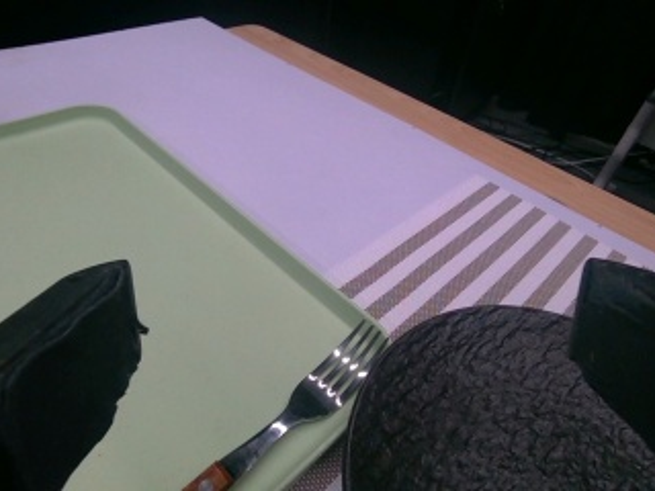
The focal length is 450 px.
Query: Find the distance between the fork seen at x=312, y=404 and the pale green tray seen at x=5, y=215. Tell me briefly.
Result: 10.0 in or so.
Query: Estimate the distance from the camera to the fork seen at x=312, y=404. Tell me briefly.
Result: Depth: 9.0 in.
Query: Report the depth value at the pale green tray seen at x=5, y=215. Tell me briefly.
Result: Estimated at 12.0 in.
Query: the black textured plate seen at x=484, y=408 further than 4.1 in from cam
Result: Yes.
